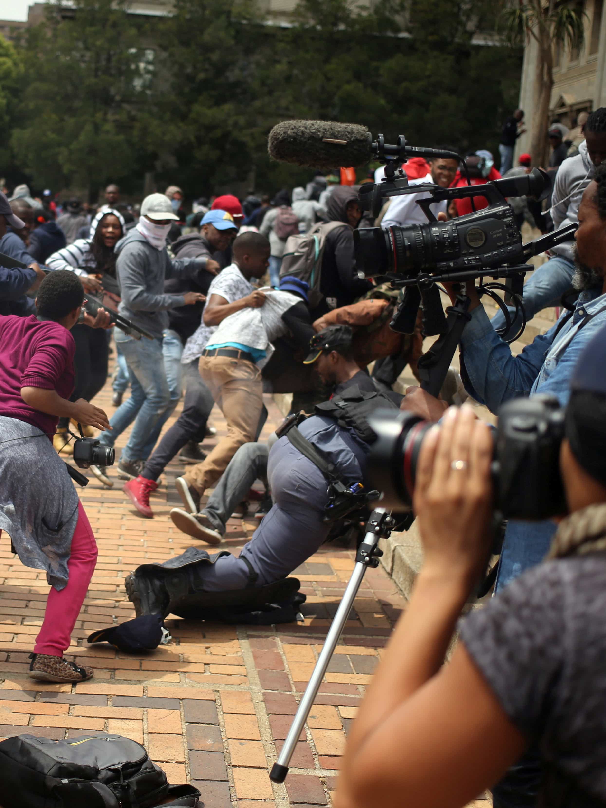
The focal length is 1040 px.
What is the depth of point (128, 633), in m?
4.84
